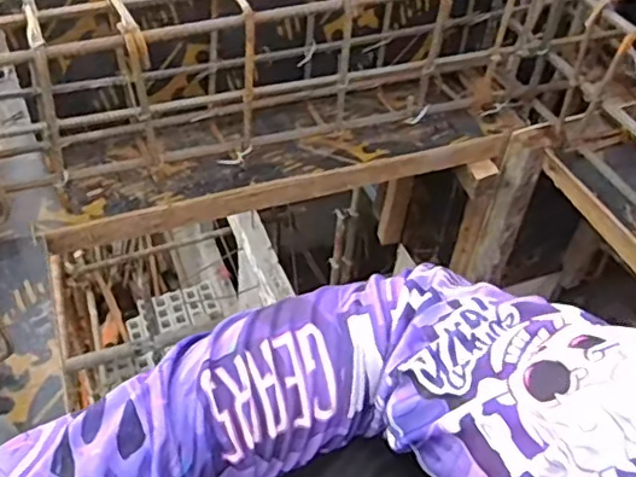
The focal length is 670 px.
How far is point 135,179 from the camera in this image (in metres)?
1.064

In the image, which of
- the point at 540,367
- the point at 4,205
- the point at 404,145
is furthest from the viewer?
the point at 404,145

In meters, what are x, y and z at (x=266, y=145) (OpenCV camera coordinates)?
(-0.089, -0.158, 1.141)

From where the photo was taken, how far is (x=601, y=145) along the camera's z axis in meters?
1.206

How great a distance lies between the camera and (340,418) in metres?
0.303

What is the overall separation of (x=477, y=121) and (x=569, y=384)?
3.490 feet

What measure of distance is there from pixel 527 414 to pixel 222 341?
134mm

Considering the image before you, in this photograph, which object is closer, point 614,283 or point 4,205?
point 4,205

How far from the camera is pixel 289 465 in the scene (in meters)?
0.301

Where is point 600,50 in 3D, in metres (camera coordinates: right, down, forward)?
(0.541, -0.362, 1.329)

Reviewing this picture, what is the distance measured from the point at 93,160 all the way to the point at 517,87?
77.7 cm

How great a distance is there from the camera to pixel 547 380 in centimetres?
24.0

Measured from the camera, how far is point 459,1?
123.0 cm

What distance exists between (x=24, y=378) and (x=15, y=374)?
1.3cm

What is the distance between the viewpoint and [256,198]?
1.082m

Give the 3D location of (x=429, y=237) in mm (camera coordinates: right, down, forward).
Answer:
(285, -3, 1760)

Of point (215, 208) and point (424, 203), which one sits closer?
point (215, 208)

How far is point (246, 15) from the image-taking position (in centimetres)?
93.2

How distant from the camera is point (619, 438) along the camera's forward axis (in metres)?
0.205

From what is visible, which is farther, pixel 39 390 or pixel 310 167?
pixel 310 167

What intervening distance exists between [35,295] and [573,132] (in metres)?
0.908

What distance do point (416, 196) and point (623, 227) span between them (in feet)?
2.214

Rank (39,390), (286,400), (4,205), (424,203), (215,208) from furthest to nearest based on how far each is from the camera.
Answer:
1. (424,203)
2. (215,208)
3. (4,205)
4. (39,390)
5. (286,400)
